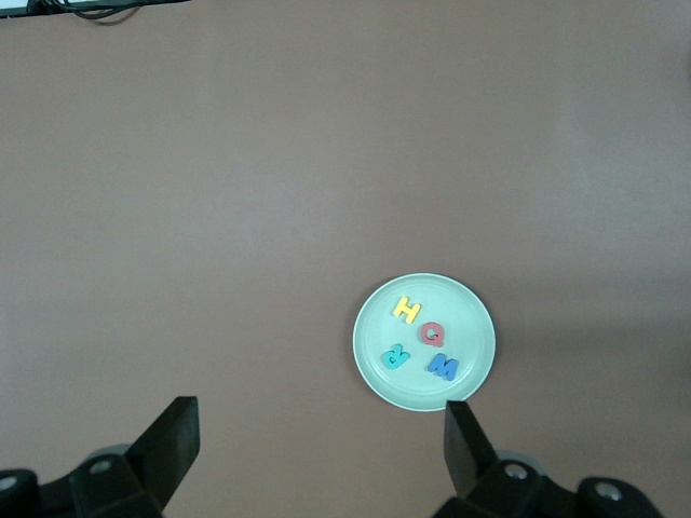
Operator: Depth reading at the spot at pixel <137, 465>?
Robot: 0.112 m
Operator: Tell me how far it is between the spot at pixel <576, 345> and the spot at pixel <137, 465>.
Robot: 0.619 m
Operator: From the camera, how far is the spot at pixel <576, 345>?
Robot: 0.595 m
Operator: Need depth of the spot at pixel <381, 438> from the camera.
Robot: 0.632 m
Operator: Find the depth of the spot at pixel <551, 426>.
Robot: 0.605 m
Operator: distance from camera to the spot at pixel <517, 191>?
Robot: 0.593 m
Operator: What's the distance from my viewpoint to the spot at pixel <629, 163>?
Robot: 0.575 m
